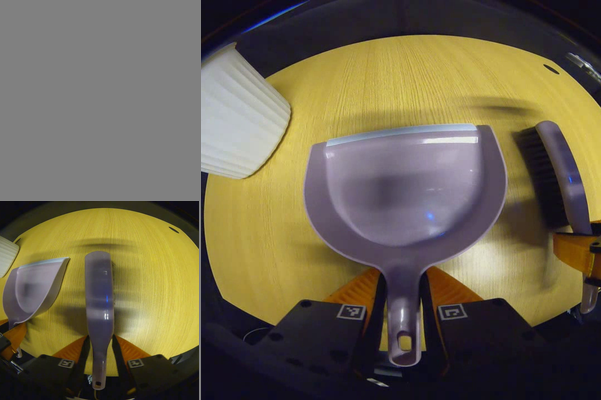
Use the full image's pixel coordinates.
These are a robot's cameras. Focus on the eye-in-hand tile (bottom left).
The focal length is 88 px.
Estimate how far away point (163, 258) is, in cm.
11.1
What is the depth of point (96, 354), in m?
0.108
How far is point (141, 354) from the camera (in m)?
0.071
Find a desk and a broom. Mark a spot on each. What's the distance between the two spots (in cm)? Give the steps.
Desk: pixel (156, 284), depth ≈ 11.9 cm
Broom: pixel (99, 295), depth ≈ 10.5 cm
Offset across the image ≈ 9.6 cm
Depth offset = 11.9 - 10.5 = 1.4 cm
Straight-line distance = √(offset across the image² + depth offset²) = √(9.6² + 1.4²) = 9.7 cm
